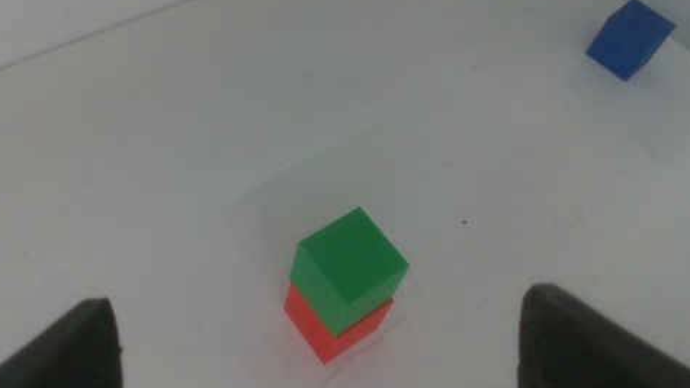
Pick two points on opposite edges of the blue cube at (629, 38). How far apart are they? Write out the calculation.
Real size: about 5.5 cm
Endpoints: (606, 21), (651, 54)
Apparent size = sqrt((651 - 606)^2 + (54 - 21)^2) = 56 px
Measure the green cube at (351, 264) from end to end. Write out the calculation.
Real size: about 6.7 cm
Endpoints: (307, 299), (386, 238)
Apparent size = sqrt((386 - 307)^2 + (299 - 238)^2) = 100 px
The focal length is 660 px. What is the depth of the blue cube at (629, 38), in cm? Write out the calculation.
Depth = focal length * real size / apparent size = 660 * 5.5 / 56 = 64.8 cm
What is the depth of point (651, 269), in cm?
54.8
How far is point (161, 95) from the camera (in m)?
0.635
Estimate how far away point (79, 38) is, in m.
0.657
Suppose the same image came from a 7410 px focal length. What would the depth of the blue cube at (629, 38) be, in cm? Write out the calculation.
Depth = focal length * real size / apparent size = 7410 * 5.5 / 56 = 727.8 cm
